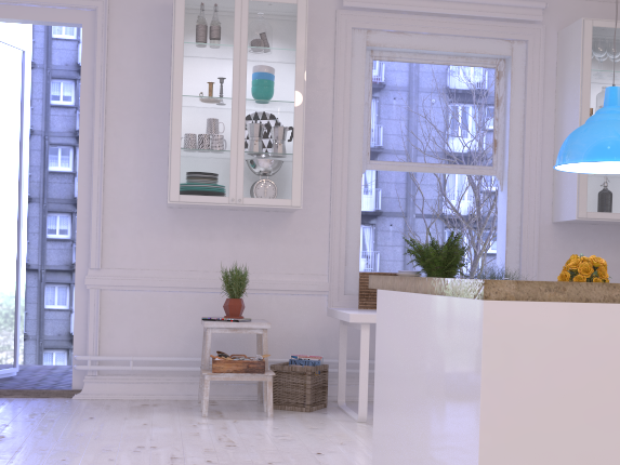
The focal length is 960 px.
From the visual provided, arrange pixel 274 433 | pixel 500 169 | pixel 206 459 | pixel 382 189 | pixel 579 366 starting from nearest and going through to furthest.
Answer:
pixel 579 366
pixel 206 459
pixel 274 433
pixel 500 169
pixel 382 189

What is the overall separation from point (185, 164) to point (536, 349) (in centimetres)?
401

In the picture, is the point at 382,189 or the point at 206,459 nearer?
the point at 206,459

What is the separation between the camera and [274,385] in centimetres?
584

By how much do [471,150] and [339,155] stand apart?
977 mm

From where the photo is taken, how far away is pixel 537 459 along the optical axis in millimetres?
2081

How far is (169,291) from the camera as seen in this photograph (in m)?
6.19

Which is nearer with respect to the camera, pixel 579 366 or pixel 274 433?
pixel 579 366

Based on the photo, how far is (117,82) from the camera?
6187 mm

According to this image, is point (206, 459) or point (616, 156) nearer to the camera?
point (206, 459)

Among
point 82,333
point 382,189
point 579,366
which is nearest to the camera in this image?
point 579,366

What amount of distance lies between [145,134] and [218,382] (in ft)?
5.46

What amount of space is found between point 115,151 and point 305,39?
140 centimetres

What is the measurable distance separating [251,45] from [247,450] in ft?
8.57

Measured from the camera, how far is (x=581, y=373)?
2105 mm

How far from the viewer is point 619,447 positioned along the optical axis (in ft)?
6.93

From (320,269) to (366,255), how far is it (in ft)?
11.5

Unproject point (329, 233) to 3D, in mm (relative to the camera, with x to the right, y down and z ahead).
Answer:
(130, 5, 6366)

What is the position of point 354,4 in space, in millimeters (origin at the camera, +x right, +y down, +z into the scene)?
(291, -1486, 6349)

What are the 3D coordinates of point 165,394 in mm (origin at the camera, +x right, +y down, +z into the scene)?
(-930, 1039, 6124)

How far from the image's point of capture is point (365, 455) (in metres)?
4.41

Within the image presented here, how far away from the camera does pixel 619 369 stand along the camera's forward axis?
6.95 ft

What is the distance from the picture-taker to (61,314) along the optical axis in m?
9.32
